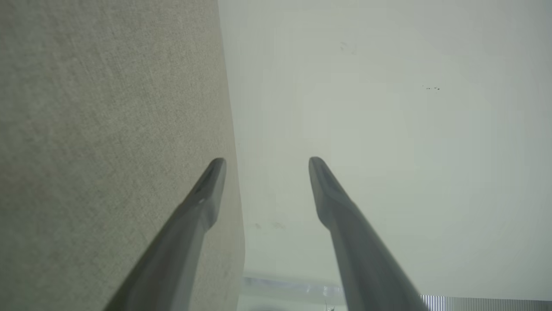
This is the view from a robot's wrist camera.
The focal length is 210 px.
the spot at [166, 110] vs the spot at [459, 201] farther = spot at [459, 201]
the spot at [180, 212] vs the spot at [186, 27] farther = spot at [186, 27]
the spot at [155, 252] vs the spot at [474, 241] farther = spot at [474, 241]
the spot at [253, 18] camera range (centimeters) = 49
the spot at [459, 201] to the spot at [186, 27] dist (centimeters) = 98
